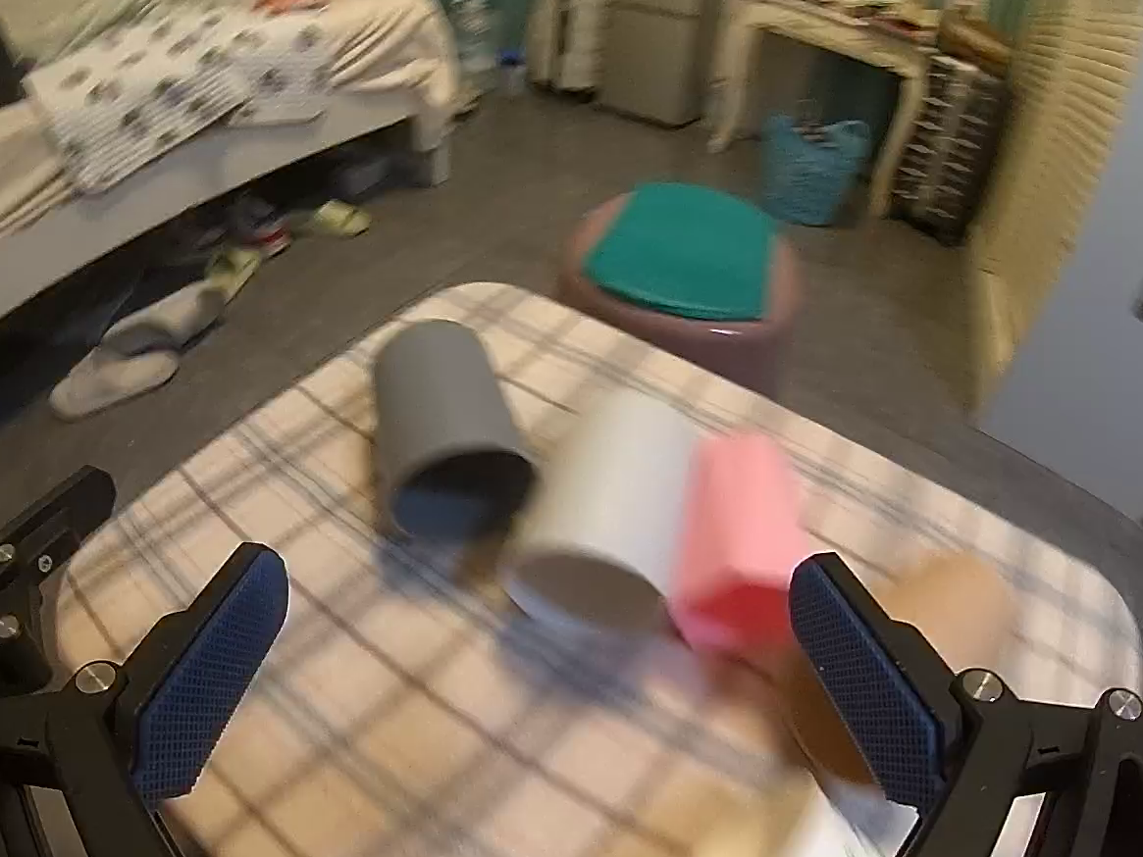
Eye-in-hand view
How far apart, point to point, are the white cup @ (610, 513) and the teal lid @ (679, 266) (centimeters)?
42.5 cm.
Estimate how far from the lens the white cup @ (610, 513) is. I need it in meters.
0.230 m.
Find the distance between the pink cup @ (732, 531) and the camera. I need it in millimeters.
238 mm.
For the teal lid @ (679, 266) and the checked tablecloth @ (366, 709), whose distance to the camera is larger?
The teal lid.
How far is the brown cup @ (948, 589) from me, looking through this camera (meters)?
0.196 m.
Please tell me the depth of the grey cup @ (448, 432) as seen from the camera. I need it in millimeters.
253 mm.
